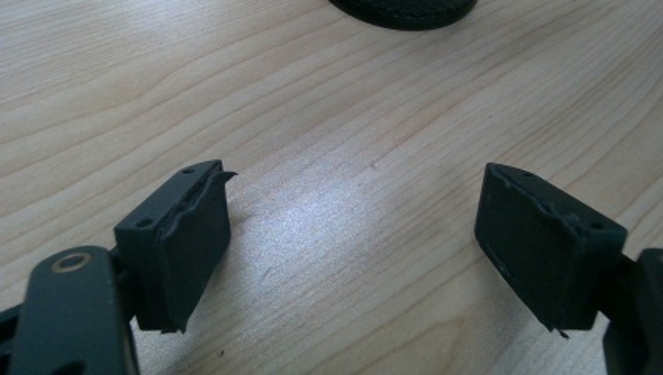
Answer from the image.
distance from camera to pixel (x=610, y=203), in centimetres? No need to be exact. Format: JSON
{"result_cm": 12}
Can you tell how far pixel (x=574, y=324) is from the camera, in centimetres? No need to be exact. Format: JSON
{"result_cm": 7}
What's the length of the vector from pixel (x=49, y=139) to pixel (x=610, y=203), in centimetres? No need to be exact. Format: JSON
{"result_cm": 20}
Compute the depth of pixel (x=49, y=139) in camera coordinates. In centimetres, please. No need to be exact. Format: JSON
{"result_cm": 11}
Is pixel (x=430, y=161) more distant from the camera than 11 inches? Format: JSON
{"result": false}
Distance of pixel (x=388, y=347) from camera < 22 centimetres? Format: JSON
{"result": true}
